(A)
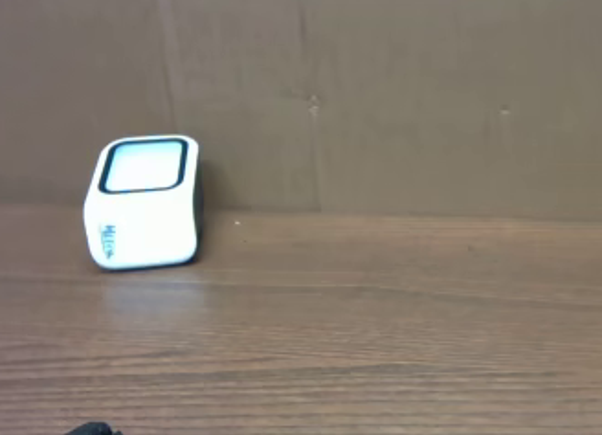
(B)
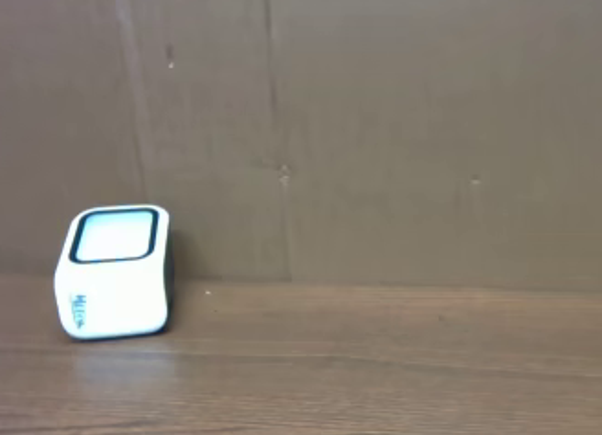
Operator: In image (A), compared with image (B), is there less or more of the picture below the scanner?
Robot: more
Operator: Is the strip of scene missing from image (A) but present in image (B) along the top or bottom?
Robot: top
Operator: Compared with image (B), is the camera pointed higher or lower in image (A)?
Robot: lower
